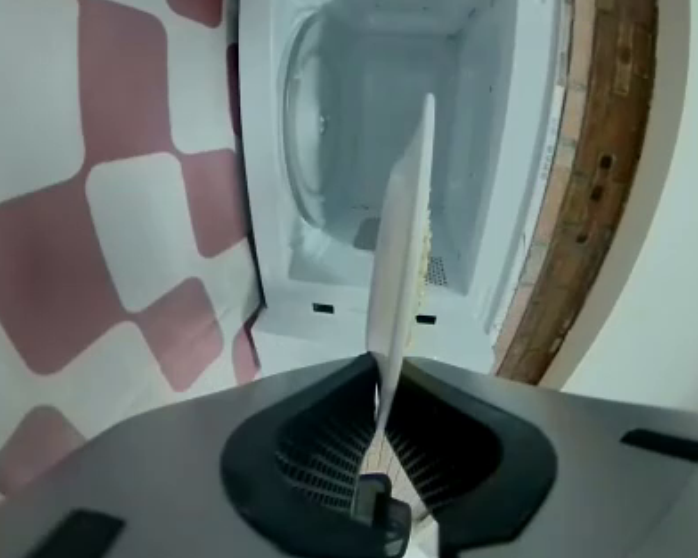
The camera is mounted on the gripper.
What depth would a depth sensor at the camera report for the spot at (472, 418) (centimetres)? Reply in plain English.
Along the camera's viewing axis, the spot at (472, 418) is 6.6 centimeters out.

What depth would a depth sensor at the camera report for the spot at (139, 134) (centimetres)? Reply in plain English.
Along the camera's viewing axis, the spot at (139, 134) is 12.1 centimeters out.

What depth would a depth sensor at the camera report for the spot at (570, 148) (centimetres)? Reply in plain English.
Along the camera's viewing axis, the spot at (570, 148) is 41.3 centimeters out.

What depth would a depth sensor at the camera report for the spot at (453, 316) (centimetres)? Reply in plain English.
Along the camera's viewing axis, the spot at (453, 316) is 25.0 centimeters out.

